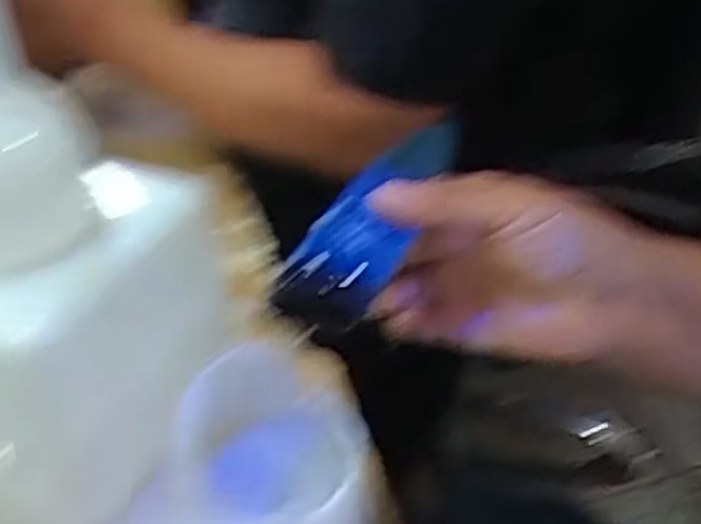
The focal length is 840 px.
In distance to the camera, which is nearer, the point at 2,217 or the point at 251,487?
the point at 2,217

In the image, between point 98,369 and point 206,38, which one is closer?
point 98,369

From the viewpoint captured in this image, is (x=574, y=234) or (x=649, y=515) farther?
(x=649, y=515)

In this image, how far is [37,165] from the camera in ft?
1.199

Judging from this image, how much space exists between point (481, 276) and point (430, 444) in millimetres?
958

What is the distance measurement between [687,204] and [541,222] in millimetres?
602

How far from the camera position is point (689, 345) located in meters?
0.353

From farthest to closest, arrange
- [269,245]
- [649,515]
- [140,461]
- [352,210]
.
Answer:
[649,515], [269,245], [140,461], [352,210]

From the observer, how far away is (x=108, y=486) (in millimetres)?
375

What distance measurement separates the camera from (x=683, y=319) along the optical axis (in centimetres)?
35.1

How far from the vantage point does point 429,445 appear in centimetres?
129.0

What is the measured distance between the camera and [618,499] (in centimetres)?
131.4

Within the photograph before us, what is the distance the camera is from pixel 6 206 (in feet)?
1.171

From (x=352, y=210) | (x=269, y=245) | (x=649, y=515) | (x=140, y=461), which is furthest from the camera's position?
(x=649, y=515)

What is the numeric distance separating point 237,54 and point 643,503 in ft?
3.262

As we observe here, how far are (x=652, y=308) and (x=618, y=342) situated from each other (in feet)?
0.065

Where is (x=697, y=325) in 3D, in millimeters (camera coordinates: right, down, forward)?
(145, 26, 353)

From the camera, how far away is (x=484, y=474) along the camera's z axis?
131.6 cm

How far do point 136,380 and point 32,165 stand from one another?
0.104 meters

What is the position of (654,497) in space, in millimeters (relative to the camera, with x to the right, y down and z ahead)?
(463, 357, 1306)

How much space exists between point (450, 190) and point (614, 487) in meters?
1.121

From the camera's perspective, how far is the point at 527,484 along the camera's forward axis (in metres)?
1.316

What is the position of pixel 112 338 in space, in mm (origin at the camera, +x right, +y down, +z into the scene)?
(-99, 32, 355)
